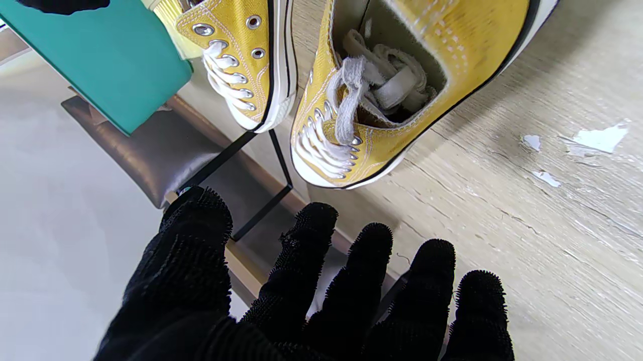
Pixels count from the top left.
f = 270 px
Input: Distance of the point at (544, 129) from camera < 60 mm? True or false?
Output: False.
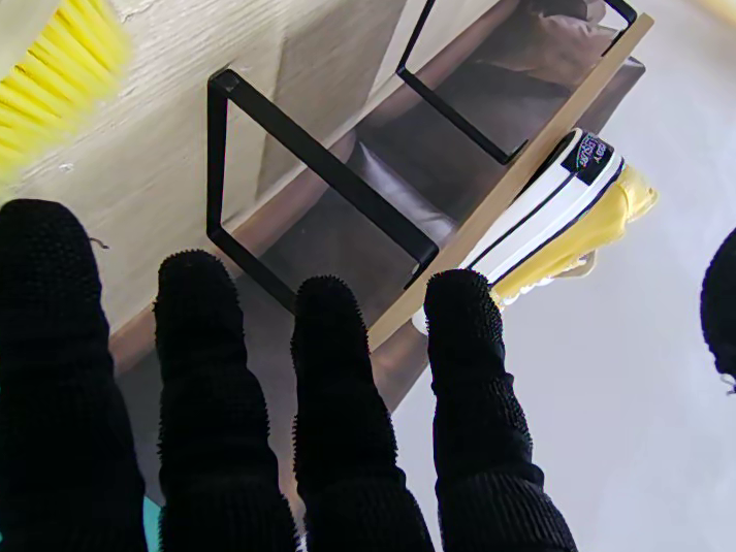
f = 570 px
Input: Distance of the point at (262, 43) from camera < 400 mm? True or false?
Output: True.
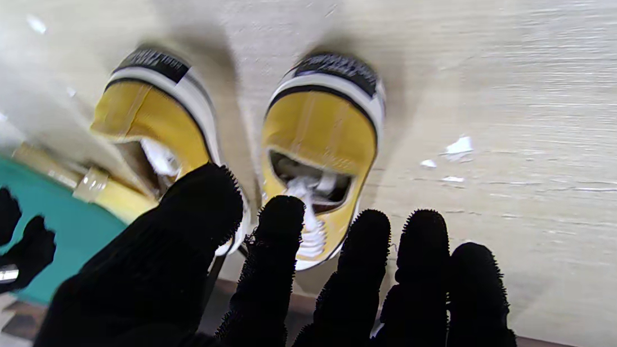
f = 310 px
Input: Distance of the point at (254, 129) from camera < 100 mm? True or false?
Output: False.
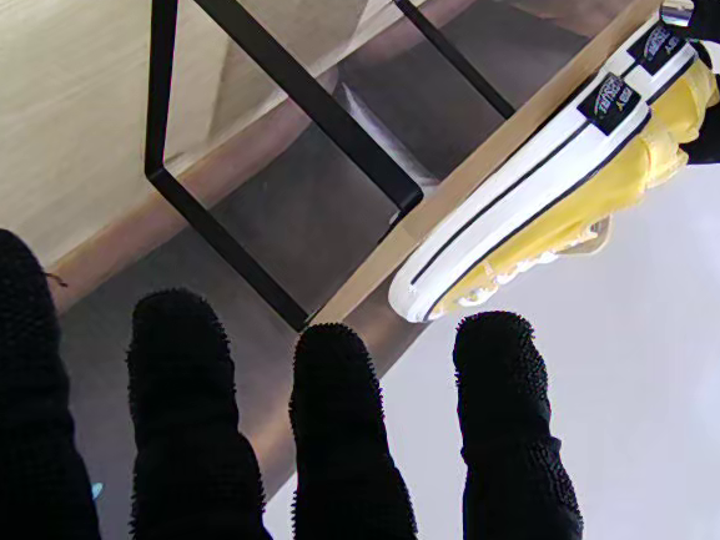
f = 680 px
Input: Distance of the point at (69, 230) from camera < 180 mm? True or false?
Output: False.
